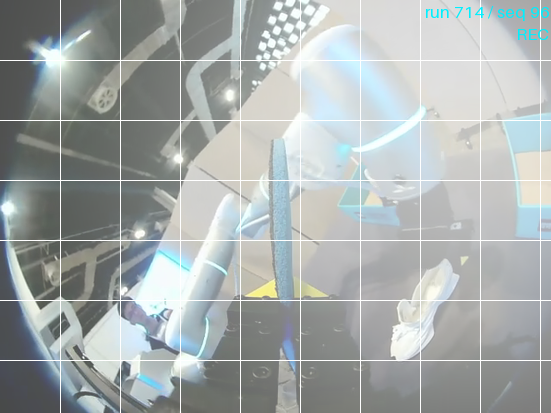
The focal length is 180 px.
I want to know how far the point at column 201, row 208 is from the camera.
About 171 cm

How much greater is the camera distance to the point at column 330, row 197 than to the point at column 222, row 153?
About 42 cm

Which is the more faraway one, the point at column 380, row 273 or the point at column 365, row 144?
The point at column 380, row 273

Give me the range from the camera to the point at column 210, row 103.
About 496 cm

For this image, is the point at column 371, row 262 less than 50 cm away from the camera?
No

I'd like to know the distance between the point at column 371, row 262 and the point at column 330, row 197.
About 149 cm

